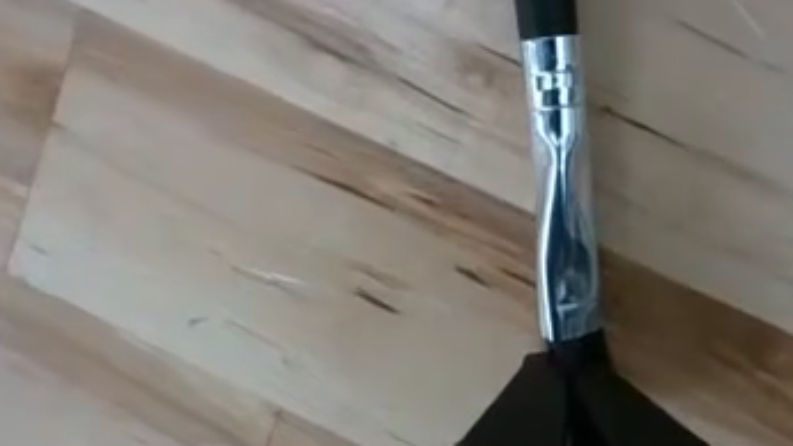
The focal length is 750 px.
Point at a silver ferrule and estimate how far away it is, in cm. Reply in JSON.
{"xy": [552, 51], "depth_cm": 9.4}
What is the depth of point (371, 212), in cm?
10.2
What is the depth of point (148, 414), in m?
0.111
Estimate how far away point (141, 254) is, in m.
0.106
